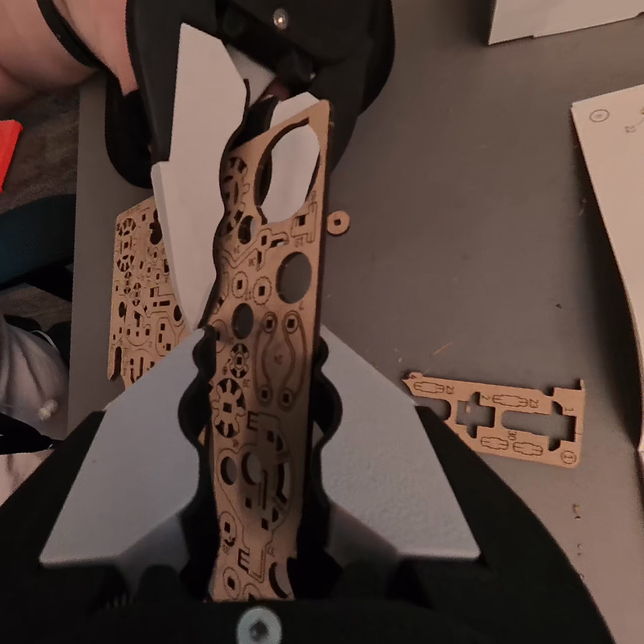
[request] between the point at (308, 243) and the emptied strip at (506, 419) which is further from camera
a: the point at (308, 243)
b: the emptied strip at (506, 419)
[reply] b
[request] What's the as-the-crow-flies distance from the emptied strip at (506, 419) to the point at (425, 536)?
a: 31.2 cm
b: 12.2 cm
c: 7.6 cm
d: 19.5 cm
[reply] b
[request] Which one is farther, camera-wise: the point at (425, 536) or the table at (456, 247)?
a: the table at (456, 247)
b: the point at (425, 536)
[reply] a
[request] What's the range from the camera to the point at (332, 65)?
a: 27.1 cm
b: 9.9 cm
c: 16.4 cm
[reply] c
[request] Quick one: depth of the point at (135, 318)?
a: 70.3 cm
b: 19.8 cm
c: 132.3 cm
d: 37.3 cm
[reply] b
